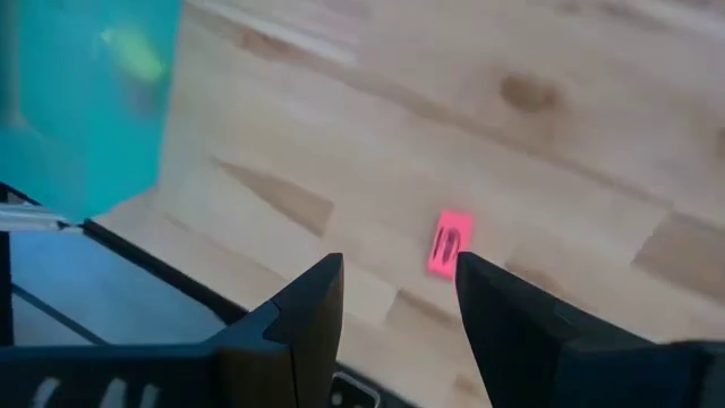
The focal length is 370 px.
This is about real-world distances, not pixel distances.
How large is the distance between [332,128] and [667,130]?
0.197m

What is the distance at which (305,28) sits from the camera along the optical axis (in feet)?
0.801

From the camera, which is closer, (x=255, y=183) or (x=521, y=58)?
(x=521, y=58)

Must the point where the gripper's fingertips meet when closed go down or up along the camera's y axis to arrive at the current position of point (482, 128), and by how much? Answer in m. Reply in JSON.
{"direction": "up", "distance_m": 0.066}

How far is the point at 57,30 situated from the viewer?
0.308 meters

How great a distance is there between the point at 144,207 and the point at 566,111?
35.0 centimetres

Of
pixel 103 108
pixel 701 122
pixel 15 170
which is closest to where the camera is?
pixel 701 122

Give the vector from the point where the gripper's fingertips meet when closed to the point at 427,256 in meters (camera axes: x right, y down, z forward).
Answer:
(0.030, 0.018, 0.151)

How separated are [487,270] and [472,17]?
0.578 ft

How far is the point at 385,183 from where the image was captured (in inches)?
10.06

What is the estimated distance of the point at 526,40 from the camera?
206 millimetres

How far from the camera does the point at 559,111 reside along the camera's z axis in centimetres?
21.1

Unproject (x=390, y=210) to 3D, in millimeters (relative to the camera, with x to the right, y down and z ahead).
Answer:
(14, 4, 260)

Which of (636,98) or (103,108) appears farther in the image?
(103,108)

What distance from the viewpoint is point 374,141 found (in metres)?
0.250

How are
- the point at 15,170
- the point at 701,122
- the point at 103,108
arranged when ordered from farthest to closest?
the point at 15,170 > the point at 103,108 > the point at 701,122

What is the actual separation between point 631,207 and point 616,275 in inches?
1.72

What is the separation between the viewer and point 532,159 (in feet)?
0.727

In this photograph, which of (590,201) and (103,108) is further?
(103,108)

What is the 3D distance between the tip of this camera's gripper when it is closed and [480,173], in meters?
0.144

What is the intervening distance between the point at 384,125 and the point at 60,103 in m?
0.306

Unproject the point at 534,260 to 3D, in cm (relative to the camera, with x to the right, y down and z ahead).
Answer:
(10.7, 3.6, 23.8)

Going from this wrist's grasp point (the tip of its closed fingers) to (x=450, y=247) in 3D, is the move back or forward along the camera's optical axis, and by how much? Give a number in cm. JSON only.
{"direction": "forward", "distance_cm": 14.3}

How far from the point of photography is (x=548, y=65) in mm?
206

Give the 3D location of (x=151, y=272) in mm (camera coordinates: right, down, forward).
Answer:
(-215, 66, 358)

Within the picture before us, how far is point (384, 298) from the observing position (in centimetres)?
28.1

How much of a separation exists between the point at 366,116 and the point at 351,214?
2.82 inches
